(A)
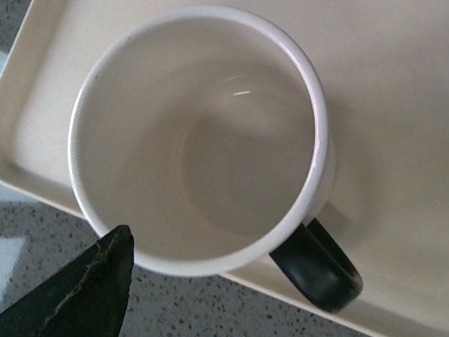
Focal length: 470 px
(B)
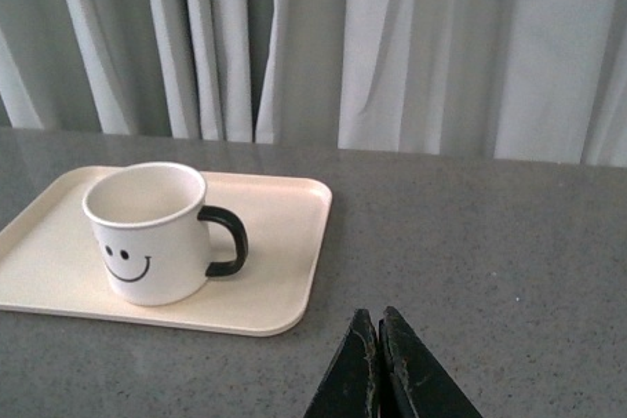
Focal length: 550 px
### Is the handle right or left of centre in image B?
Left

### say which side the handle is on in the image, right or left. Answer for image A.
Right

